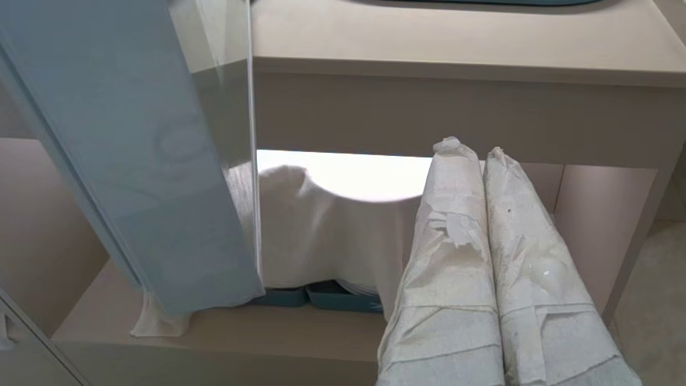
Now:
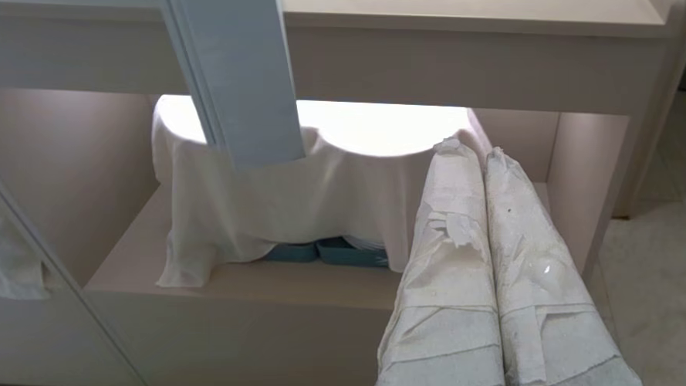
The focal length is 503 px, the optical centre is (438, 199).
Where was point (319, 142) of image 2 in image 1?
[306, 184]
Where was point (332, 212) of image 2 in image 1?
[322, 258]
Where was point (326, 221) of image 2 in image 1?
[316, 264]
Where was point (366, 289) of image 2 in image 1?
[360, 337]
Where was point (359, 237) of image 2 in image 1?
[351, 281]
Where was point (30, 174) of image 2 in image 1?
out of view
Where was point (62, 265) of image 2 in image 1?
[25, 316]
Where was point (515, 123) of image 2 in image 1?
hidden
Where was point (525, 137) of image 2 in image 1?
[531, 167]
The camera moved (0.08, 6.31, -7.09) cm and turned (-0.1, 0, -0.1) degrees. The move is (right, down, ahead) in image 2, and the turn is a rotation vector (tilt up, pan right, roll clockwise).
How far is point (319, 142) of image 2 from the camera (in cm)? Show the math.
Match in image 1: (306, 184)
Lens distortion: small
Without the rotation = (306, 184) rotated by (0.1, 0, 0.1) degrees = (306, 183)
Parallax in y = 183 - 142 = 41 px
Pixels from centre = 183 - 199 = -16 px
Depth = (focal length × move down - pixels from centre × move ahead) / parallax = (503 × 6.31 - (-16) × (-7.09)) / 41 = (3173.93 - 113.44) / 41 = 3060.49 / 41 = 74.6 cm
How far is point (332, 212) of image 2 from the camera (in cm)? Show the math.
Match in image 1: (322, 258)
Lens distortion: small
Without the rotation = (322, 258) rotated by (0.1, 0, 0.1) degrees = (322, 257)
Parallax in y = 257 - 212 = 45 px
Pixels from centre = 257 - 199 = 58 px
Depth = (focal length × move down - pixels from centre × move ahead) / parallax = (503 × 6.31 - 58 × (-7.09)) / 45 = (3173.93 - (-411.22)) / 45 = 3585.15 / 45 = 79.7 cm
